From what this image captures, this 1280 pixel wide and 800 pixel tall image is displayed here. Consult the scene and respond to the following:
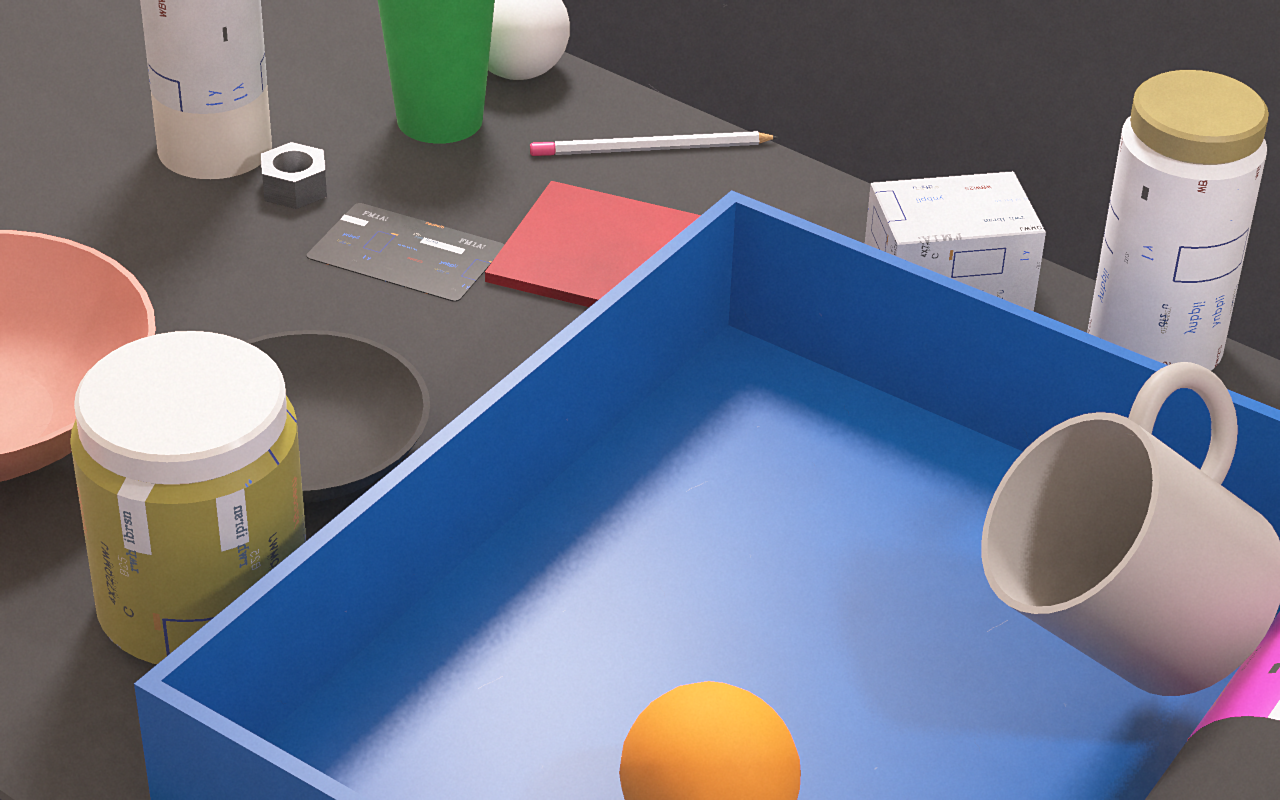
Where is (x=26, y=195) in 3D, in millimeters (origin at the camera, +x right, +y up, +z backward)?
(-315, 105, -1283)

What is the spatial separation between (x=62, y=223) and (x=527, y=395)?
12.94 inches

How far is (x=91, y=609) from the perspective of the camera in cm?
104.7

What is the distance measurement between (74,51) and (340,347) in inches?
13.66

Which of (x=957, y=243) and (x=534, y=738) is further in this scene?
(x=957, y=243)

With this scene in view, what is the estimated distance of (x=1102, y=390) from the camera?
1.09 meters

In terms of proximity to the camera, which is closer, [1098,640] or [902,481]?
[1098,640]

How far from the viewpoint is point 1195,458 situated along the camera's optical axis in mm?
1082

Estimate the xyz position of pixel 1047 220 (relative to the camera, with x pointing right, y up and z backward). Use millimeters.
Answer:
(247, 109, -1512)

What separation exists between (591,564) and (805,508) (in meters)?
0.10

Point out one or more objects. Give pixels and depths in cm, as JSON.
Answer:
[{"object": "box", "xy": [962, 231], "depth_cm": 119.1}, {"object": "pencil", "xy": [648, 143], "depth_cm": 132.7}]

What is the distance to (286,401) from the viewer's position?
1.00 meters

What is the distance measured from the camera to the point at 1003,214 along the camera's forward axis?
3.947 feet

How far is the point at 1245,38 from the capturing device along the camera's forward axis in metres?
1.36

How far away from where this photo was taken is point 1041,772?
3.229 feet

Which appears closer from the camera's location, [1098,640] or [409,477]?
[1098,640]

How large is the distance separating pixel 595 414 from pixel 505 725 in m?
0.18

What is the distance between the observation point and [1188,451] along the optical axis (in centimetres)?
108.2
